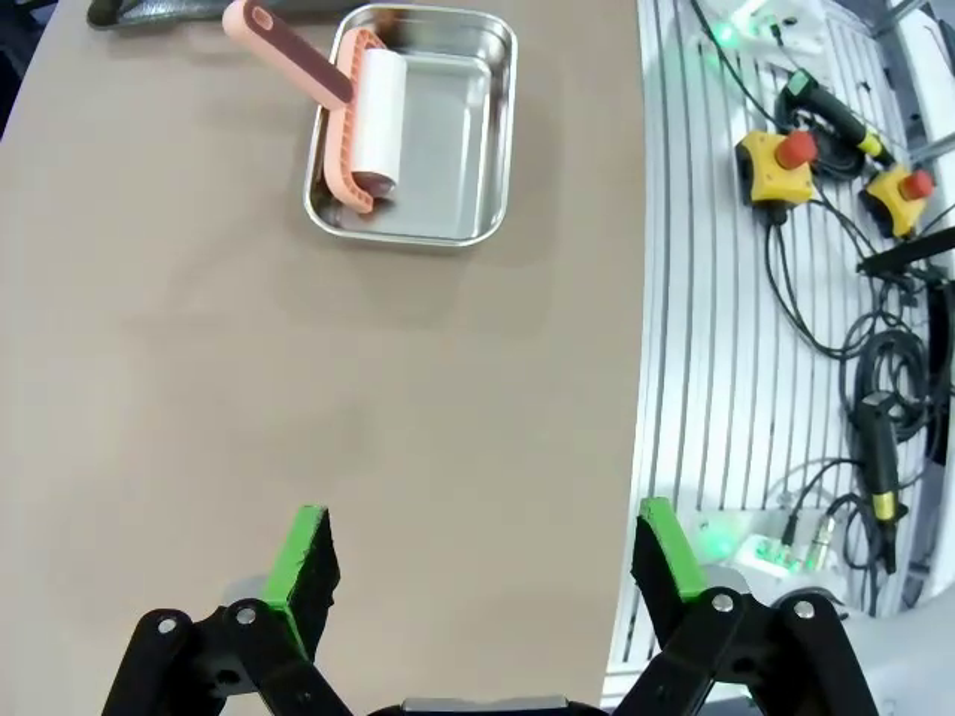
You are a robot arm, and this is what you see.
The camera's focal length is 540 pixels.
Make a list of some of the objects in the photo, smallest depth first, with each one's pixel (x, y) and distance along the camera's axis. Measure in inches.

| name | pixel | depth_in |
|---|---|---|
| black object | [796, 657] | 3.1 |
| pink lint roller | [363, 96] | 13.0 |
| silver metal tray | [451, 191] | 15.0 |
| black object | [896, 260] | 18.8 |
| black object | [879, 475] | 20.9 |
| black object | [843, 142] | 23.0 |

